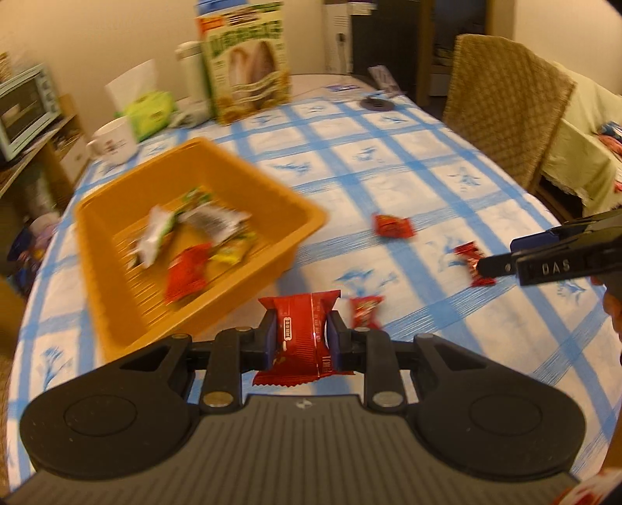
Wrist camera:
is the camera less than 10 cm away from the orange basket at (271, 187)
nope
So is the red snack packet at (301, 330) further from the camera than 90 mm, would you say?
yep
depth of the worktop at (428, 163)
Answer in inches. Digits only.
16.1
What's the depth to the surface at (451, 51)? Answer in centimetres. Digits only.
243.9
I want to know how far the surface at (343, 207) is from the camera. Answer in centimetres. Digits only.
34.7
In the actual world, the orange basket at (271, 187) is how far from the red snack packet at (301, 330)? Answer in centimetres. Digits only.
17.2
